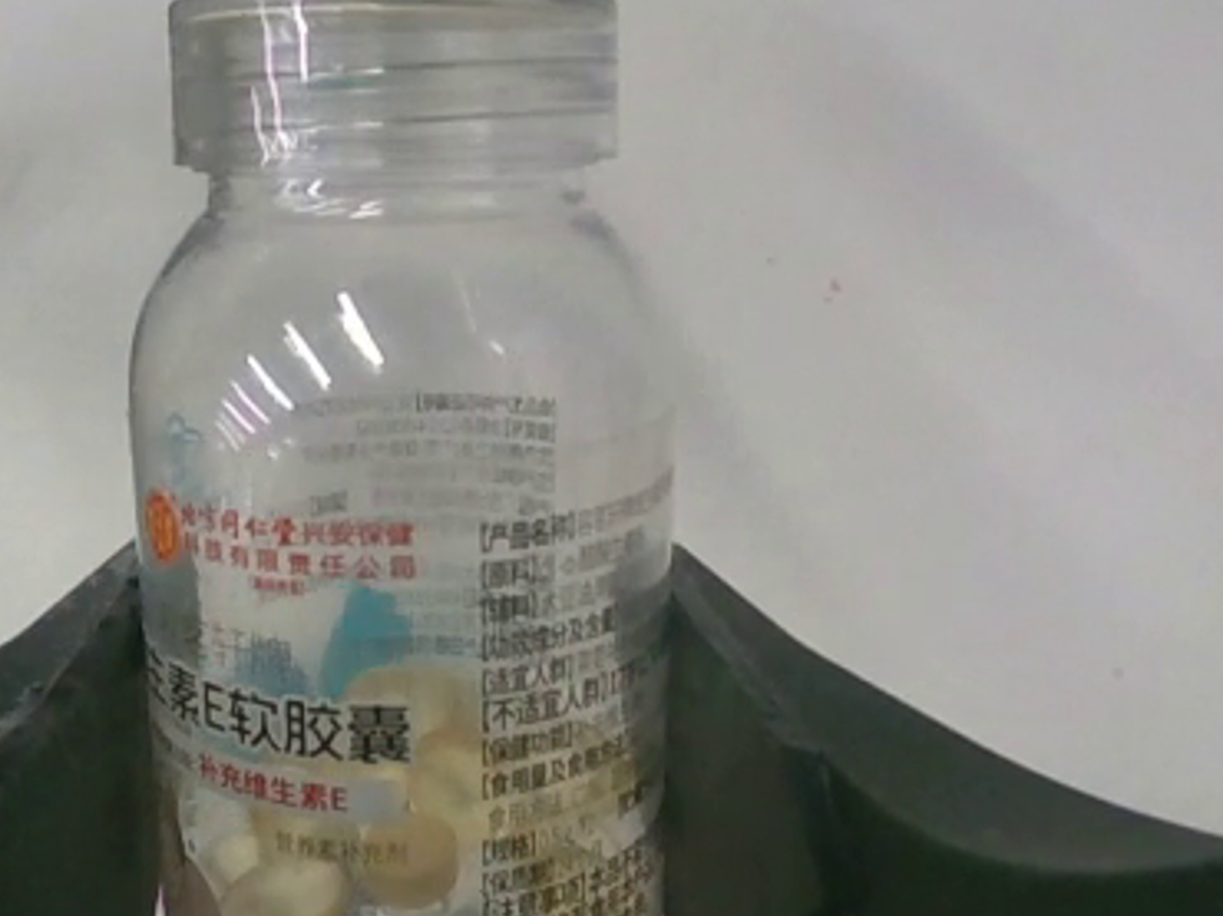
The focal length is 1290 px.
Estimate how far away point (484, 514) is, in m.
0.101
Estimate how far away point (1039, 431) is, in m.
0.429
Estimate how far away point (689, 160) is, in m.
0.538
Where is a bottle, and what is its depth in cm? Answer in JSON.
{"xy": [404, 411], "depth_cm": 9.9}
